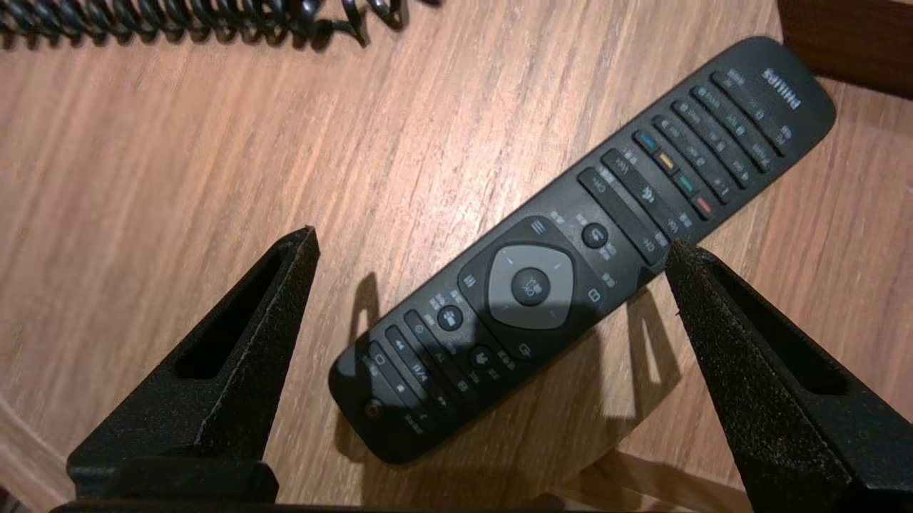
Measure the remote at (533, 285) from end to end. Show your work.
Real span ≈ 20.4 cm
Edge pixels: (354, 427), (807, 68)
Span in the image = √((807 - 354)² + (427 - 68)²) = 578 px
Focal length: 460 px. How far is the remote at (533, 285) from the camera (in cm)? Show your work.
Distance from the camera = focal length · real span / span in the image = 460 · 20.4 / 578 = 16.2 cm
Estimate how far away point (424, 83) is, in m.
0.197
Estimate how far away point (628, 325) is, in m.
0.181
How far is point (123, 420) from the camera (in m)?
0.070
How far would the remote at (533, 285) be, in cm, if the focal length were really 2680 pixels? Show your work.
Distance from the camera = focal length · real span / span in the image = 2680 · 20.4 / 578 = 94.6 cm
